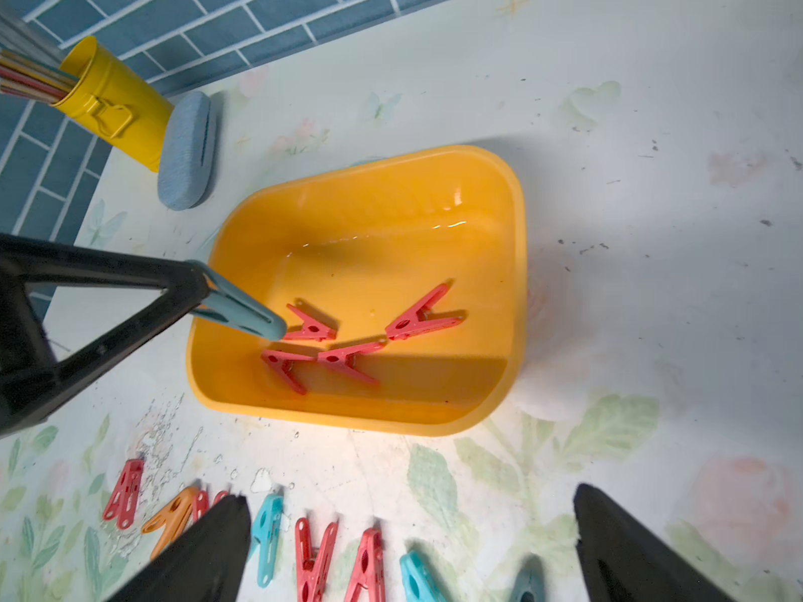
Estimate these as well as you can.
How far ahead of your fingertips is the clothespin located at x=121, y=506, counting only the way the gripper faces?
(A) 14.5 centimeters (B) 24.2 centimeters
(A)
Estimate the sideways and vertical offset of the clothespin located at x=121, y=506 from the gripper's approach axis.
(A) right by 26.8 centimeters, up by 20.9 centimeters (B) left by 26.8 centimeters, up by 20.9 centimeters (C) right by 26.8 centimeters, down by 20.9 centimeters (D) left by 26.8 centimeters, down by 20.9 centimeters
(D)
